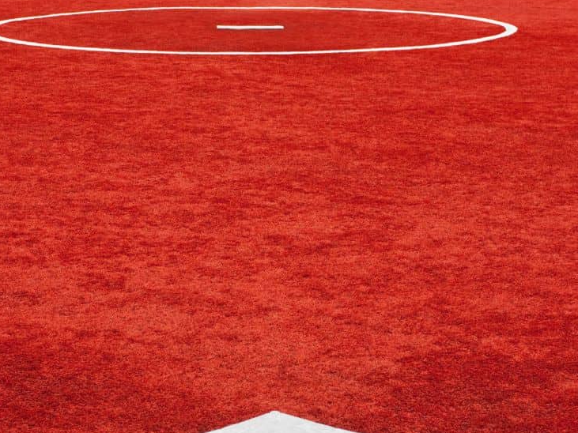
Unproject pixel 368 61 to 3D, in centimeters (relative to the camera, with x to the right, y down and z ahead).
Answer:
(57, -112, 1166)

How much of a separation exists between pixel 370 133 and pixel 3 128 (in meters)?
2.00

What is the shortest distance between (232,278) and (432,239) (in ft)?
3.14

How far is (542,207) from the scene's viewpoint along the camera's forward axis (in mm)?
6806

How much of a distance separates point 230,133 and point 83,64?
10.4ft

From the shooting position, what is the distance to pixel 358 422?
413 cm

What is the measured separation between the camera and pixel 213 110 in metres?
9.37

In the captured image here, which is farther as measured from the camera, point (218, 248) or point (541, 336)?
point (218, 248)

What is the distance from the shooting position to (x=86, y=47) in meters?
12.6

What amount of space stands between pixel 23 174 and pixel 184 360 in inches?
121

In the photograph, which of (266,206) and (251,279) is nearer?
(251,279)

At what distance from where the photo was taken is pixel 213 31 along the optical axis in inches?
536

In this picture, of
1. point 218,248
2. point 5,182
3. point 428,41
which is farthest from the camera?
point 428,41

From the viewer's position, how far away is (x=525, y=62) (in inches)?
459

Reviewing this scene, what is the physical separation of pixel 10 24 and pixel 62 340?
981cm

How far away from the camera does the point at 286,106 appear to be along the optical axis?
9.54 m

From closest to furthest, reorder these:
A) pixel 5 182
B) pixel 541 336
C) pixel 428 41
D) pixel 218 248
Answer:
pixel 541 336 < pixel 218 248 < pixel 5 182 < pixel 428 41

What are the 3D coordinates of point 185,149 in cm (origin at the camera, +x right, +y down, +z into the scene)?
(-52, -34, 814)

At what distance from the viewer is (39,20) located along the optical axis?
14656 mm

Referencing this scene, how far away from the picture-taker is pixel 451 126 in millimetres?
8870

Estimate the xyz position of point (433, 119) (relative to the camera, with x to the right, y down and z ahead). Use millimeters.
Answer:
(818, -547, 9098)

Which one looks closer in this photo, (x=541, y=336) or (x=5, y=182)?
(x=541, y=336)

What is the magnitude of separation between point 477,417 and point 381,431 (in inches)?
11.0
